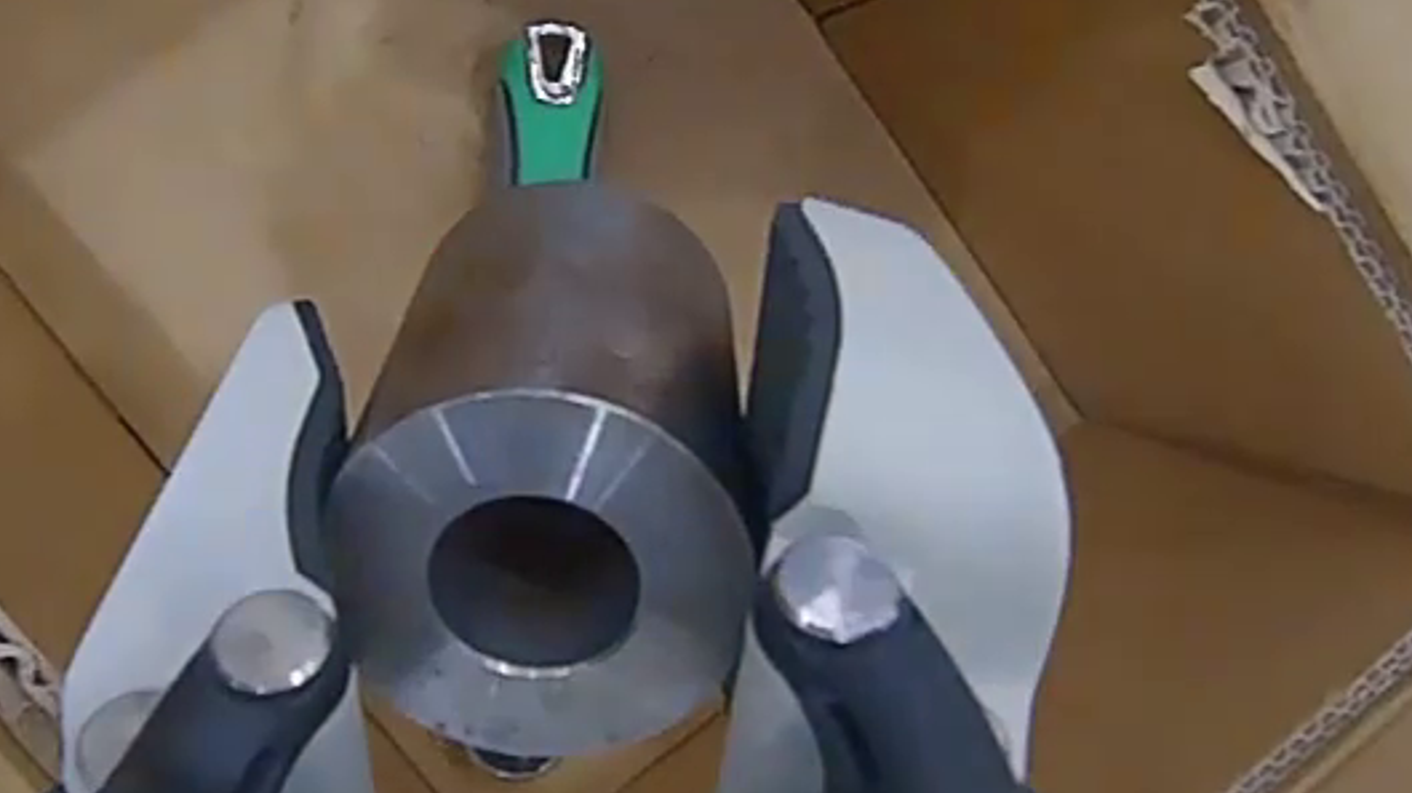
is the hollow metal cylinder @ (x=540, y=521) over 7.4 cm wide no
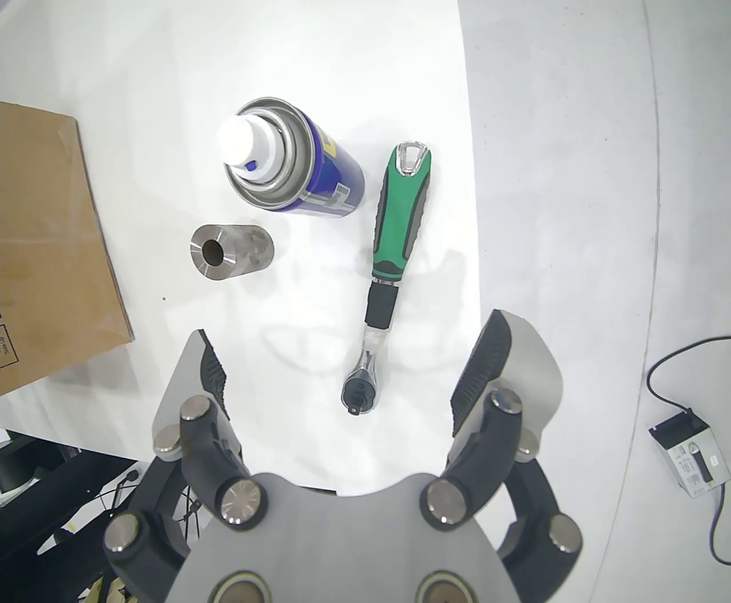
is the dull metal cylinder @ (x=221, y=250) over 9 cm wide no
